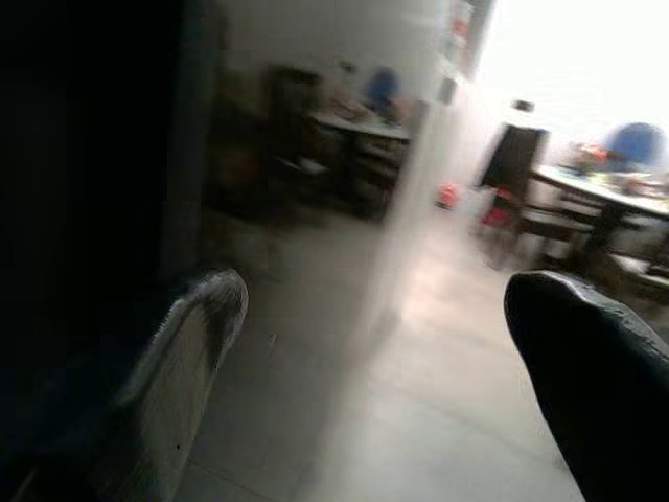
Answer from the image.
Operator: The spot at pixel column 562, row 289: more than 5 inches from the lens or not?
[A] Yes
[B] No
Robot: B
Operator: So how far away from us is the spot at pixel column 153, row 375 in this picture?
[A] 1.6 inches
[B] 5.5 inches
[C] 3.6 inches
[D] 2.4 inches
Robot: D
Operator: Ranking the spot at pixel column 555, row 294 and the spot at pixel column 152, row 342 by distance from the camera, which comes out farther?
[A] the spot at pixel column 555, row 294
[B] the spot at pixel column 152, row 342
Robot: A
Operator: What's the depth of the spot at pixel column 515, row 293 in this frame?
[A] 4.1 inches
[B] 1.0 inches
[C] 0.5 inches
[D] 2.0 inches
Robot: A
